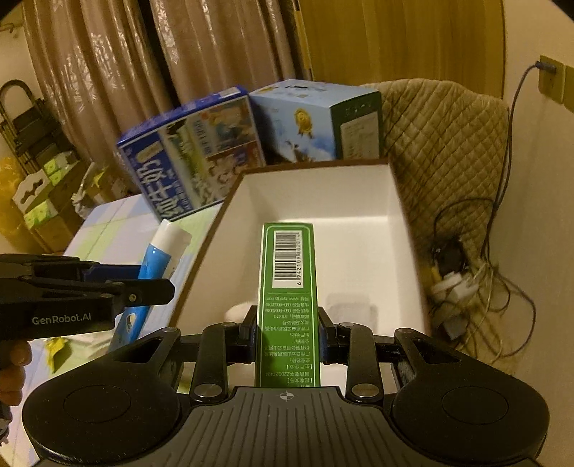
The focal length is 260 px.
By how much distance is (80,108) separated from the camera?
4.139 feet

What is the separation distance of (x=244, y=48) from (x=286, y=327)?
1.504m

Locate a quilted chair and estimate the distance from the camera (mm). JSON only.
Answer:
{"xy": [441, 143], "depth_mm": 525}

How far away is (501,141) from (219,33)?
1.326 m

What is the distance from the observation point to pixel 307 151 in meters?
0.468

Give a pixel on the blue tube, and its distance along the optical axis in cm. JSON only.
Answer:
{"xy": [158, 258], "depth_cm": 18.5}

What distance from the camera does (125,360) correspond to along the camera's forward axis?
67 mm

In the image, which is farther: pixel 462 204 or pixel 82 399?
pixel 462 204

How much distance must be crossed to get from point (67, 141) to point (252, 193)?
2051 mm

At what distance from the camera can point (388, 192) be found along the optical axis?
0.421 metres

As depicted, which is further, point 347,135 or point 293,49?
point 293,49

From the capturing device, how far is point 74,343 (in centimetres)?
39.0

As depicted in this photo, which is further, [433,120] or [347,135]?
[433,120]

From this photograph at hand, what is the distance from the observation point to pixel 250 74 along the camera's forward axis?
1.250m

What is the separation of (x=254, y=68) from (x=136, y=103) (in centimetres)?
76.4

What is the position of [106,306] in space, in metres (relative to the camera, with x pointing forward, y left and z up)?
(0.114, 0.092, -0.030)

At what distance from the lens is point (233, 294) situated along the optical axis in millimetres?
389

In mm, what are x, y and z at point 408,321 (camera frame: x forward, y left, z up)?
(272, -137, -81)

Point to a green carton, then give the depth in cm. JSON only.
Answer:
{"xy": [287, 305], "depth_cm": 11.8}

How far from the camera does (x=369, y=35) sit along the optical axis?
1.373 ft
